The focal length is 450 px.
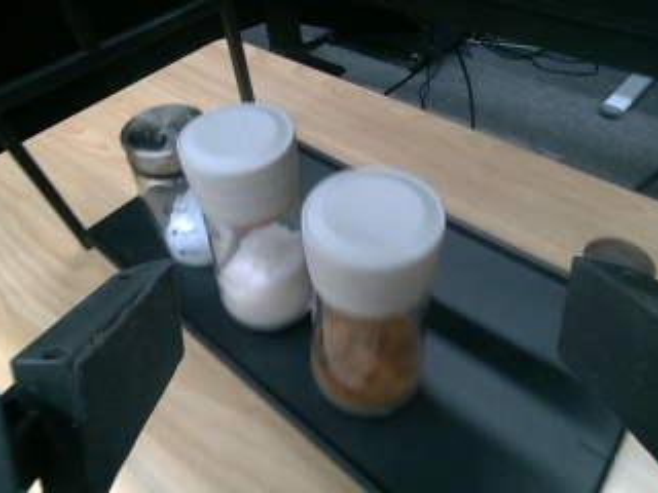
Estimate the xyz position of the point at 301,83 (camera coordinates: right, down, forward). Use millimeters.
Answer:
(-32, -190, 518)

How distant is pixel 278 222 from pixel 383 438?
0.132 metres

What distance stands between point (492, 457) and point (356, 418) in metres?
0.074

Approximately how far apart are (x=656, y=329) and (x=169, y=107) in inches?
11.01

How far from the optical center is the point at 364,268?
163 mm

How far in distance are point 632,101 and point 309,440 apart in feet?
5.391

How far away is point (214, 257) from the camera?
0.258 metres

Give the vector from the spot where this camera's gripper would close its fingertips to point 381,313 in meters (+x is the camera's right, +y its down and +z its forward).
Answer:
(0.013, 0.021, 0.071)

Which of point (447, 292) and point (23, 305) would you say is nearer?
point (447, 292)

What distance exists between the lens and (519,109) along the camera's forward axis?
149.0 centimetres

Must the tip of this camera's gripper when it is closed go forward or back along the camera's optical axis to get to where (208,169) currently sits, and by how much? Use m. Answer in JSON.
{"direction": "forward", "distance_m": 0.084}

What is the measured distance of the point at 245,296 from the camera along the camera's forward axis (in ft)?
0.865

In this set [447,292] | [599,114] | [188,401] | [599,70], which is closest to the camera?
[188,401]

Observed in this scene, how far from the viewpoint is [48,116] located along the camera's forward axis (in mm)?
1267

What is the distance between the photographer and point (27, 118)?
1222mm

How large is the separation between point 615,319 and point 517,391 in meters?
0.203

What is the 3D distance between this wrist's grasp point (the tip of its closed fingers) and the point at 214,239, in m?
0.146

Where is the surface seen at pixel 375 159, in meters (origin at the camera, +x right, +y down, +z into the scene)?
(0.043, -0.082, 0.420)

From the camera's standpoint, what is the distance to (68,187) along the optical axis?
0.420 m

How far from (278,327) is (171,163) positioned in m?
0.120

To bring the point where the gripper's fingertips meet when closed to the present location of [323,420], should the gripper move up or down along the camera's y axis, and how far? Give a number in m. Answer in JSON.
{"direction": "down", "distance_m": 0.092}

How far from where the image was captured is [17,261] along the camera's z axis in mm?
363

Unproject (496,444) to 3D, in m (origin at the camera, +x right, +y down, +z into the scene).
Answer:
(0.090, 0.107, 0.240)

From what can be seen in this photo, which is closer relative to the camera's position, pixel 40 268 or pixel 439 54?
pixel 40 268

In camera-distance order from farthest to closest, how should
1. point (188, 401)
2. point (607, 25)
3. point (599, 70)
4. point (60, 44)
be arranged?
point (599, 70), point (60, 44), point (188, 401), point (607, 25)

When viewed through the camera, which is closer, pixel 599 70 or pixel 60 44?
pixel 60 44

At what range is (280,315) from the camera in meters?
0.276
